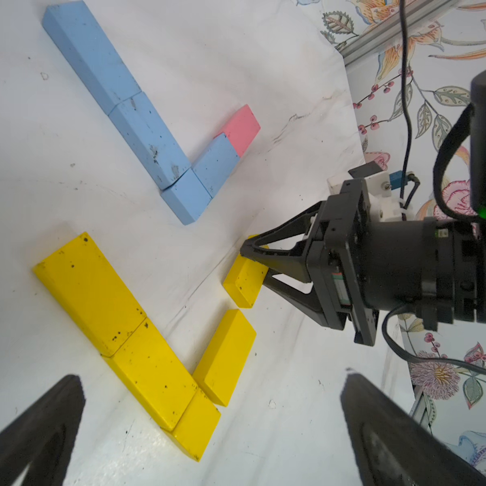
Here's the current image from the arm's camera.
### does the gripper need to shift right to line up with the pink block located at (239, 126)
yep

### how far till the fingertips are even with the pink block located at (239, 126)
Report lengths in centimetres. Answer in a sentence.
Depth-wise, along the approach, the pink block located at (239, 126) lies in front of the fingers by 22.5 cm.

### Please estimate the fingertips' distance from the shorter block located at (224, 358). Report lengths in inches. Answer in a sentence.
The shorter block located at (224, 358) sits 4.5 in from the gripper's fingertips.

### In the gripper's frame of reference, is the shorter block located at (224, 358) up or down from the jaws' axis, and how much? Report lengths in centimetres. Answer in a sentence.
The up/down move of the end effector in its own frame that lines it up with the shorter block located at (224, 358) is 8.0 cm down.

